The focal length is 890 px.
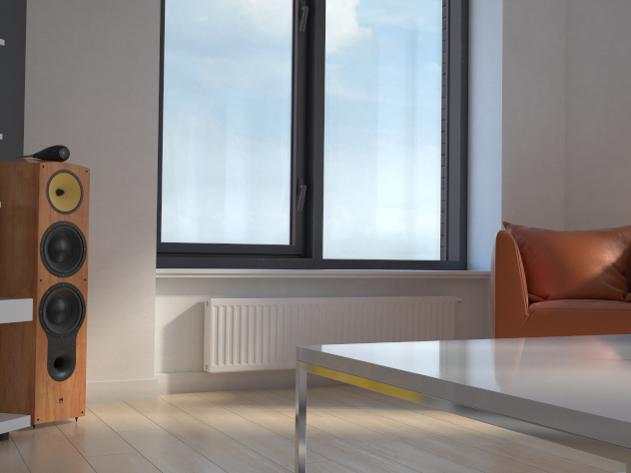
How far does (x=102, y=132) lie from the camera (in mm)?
4051

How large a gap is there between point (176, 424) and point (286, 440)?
1.75 feet

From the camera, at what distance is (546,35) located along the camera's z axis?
5096 millimetres

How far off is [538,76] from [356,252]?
1.47 meters

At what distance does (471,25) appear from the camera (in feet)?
17.2

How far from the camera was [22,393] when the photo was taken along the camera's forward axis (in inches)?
132

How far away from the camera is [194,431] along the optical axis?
11.0ft

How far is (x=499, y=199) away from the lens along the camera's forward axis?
16.3ft

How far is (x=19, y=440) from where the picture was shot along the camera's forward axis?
317 cm

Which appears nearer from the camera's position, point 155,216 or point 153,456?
point 153,456

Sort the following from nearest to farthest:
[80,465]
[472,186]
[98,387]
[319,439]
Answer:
1. [80,465]
2. [319,439]
3. [98,387]
4. [472,186]

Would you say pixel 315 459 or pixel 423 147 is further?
pixel 423 147

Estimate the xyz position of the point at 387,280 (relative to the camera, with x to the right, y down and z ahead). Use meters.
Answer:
(0.39, 0.24, 4.81)

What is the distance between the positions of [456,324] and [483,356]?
316cm

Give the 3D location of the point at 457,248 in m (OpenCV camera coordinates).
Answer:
(0.85, 0.07, 5.24)

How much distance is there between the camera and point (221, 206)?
15.6 feet

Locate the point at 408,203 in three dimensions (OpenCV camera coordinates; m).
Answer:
(0.55, -0.20, 5.23)

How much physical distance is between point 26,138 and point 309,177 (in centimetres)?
158

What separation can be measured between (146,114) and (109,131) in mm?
190

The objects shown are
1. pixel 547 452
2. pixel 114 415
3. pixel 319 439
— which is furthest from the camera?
pixel 114 415

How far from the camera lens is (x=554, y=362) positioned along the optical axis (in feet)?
5.76

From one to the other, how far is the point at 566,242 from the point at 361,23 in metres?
1.82

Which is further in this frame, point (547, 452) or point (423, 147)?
point (423, 147)
